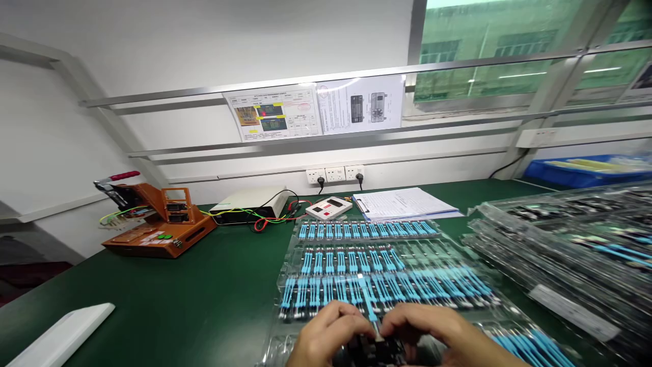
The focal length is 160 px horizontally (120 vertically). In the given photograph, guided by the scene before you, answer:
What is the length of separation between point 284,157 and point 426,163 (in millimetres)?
705

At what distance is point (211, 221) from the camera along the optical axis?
0.549 m

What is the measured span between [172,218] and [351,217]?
0.581 metres

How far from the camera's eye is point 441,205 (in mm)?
561

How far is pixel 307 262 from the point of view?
0.363m

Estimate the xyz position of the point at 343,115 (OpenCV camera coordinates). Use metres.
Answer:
(0.068, -0.320, 0.552)

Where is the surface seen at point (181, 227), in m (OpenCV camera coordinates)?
(-0.449, 0.176, 0.501)

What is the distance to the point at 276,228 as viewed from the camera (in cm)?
54.3

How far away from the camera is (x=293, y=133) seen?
0.588m

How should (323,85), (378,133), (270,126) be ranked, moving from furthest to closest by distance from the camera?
1. (378,133)
2. (270,126)
3. (323,85)

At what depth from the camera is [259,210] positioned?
1.710ft

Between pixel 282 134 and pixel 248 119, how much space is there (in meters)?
0.130

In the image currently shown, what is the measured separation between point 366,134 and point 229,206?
2.102ft

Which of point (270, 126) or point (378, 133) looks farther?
point (378, 133)

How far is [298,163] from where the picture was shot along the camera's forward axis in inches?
29.45

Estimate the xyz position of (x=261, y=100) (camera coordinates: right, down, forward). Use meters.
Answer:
(-0.205, -0.370, 0.527)

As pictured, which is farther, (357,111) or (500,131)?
(500,131)

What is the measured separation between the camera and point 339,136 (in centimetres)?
67.1

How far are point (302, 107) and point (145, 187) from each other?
23.07 inches

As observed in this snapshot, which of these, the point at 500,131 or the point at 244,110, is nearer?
the point at 244,110

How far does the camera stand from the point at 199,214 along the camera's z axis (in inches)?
20.32

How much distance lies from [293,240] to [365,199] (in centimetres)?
36.9

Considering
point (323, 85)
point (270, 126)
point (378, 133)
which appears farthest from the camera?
point (378, 133)
